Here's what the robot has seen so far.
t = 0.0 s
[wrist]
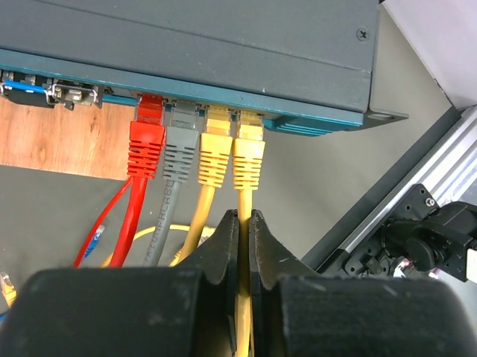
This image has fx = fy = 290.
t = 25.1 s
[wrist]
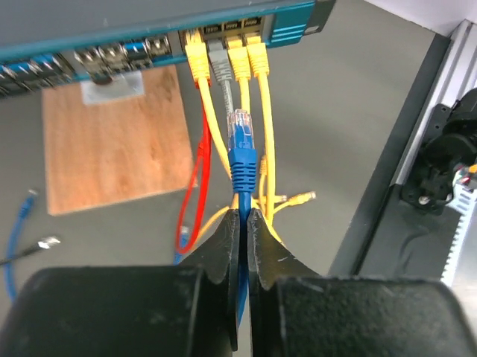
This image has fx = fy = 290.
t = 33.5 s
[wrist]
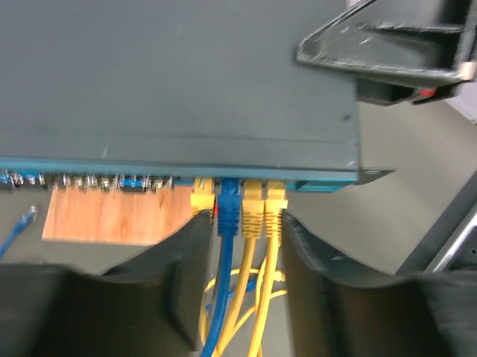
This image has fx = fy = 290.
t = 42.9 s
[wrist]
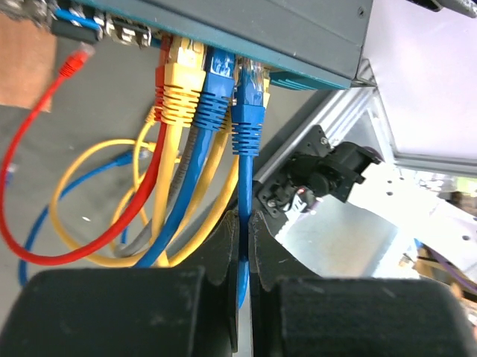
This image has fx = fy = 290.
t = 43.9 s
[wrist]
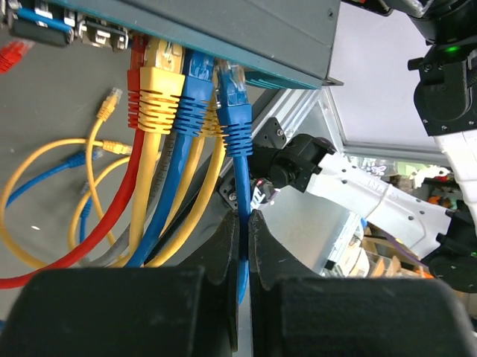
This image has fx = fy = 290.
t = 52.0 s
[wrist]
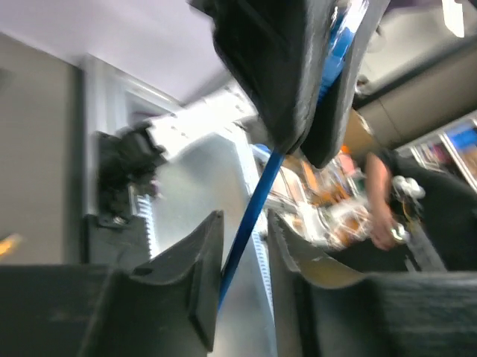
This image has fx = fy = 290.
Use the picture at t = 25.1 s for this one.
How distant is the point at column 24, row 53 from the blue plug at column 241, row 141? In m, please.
0.140 m
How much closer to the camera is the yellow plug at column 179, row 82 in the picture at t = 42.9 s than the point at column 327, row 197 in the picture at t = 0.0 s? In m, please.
0.341 m
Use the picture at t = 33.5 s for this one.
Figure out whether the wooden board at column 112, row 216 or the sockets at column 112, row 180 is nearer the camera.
The sockets
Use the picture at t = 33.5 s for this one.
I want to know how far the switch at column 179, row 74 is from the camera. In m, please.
0.161 m
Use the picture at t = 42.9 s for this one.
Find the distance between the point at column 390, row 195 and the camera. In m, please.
0.405 m
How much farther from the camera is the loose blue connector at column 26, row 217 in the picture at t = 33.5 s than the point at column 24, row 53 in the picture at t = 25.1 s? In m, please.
0.254 m
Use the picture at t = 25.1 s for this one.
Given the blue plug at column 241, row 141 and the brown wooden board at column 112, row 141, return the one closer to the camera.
The blue plug
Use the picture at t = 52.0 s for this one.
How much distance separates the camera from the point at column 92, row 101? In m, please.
0.610 m
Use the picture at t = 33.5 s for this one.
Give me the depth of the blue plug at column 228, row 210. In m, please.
0.159 m
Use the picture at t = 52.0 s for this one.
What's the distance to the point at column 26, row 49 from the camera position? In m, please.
0.542 m
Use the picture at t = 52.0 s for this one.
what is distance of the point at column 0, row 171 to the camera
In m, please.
0.416 m
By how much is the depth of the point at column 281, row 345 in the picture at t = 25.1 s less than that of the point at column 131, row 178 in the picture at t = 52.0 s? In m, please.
0.459 m
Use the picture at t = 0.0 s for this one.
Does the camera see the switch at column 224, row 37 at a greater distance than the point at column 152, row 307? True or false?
True
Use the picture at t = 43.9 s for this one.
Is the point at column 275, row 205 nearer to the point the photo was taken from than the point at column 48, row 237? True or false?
False
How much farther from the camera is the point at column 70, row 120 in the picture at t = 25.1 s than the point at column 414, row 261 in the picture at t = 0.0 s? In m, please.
0.097 m
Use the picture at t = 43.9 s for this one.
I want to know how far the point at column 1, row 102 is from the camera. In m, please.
0.290 m
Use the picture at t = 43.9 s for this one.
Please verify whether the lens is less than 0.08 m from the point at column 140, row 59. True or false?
False
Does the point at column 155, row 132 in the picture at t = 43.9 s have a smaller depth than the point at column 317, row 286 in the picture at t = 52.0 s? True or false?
False
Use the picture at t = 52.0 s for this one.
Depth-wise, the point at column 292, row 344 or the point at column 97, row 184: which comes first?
The point at column 292, row 344
